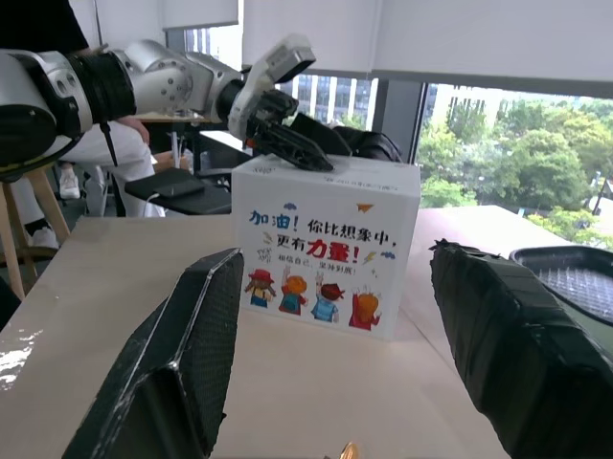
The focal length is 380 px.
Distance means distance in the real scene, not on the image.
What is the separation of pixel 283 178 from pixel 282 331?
14.8cm

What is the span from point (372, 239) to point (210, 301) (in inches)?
10.35

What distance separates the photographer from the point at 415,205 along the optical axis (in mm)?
304

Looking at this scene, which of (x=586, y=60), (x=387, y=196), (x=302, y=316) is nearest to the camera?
(x=387, y=196)

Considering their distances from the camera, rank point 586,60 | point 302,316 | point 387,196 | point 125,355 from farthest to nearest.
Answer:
point 586,60, point 302,316, point 387,196, point 125,355

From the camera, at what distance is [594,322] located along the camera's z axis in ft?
1.130

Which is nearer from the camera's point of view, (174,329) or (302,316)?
(174,329)

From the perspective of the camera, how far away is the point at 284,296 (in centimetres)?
37.6

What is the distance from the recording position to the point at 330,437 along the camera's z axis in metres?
0.272

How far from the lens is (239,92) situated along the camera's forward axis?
1.250 ft

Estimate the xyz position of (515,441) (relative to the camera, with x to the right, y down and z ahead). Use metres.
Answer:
(0.039, 0.038, 0.067)

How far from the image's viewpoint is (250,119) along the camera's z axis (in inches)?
14.87

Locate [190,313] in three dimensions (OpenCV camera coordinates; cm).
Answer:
(-2.0, 1.5, 6.8)

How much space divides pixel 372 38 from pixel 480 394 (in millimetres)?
916

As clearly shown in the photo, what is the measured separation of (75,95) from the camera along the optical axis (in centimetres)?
31.8

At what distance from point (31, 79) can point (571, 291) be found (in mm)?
551

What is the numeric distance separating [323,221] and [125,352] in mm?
280

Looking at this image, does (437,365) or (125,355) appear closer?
(125,355)

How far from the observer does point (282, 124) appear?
0.380 m

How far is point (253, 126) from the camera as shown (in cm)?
37.7

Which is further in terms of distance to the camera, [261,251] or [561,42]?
[561,42]

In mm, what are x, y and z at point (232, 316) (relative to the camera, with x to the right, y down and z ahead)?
(-16, 21, 90)

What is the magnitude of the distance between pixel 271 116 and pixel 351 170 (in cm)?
9.7
